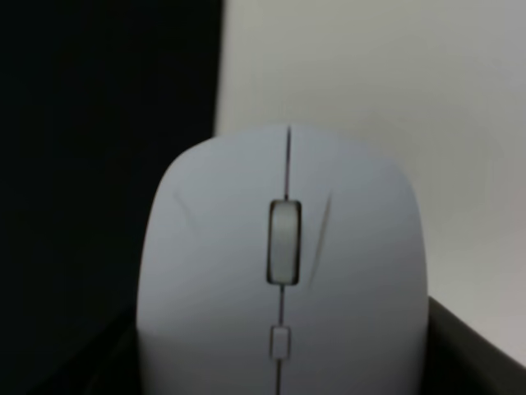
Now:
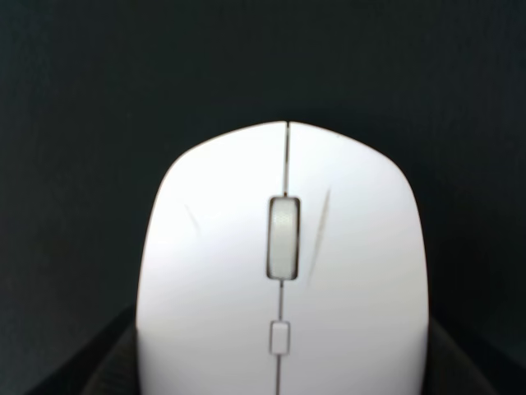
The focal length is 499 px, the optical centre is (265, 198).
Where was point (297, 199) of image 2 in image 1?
moved
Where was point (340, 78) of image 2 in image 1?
out of view
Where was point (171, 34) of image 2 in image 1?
out of view
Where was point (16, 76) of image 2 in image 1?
out of view
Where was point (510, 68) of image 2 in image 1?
out of view
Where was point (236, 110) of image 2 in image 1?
out of view
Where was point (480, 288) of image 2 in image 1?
[20, 59]
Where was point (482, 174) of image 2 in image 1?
out of view
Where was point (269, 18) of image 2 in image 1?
out of view
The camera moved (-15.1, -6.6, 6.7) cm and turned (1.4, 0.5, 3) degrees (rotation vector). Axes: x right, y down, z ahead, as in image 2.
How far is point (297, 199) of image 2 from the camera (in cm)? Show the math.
Match in image 1: it moved, so can't triangulate
Depth ≈ 10.4 cm
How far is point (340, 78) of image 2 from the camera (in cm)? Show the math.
Match in image 1: out of view, so can't triangulate
Depth ≈ 11.9 cm
